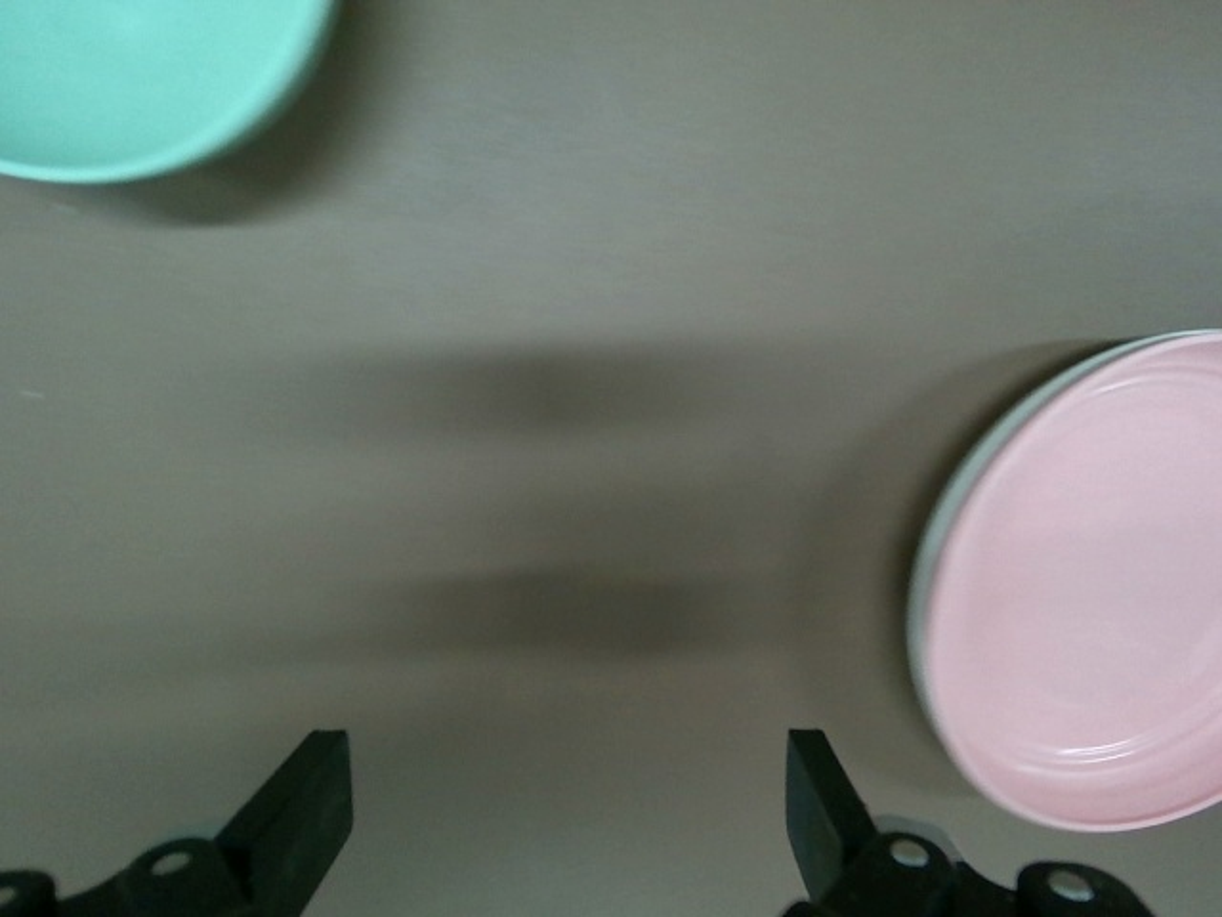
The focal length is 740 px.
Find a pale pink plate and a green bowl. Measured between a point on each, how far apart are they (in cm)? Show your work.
Pale pink plate: pixel (1096, 591), depth ≈ 29.8 cm
Green bowl: pixel (132, 75), depth ≈ 21.6 cm
Offset in the image plane ≈ 37.6 cm
Depth offset = 29.8 − 21.6 = 8.2 cm
Distance = √(offset in the image plane² + depth offset²) = √(37.6² + 8.2²) = 38.5 cm
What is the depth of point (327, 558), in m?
0.27
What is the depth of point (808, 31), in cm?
24.2
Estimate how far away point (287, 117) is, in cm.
23.1
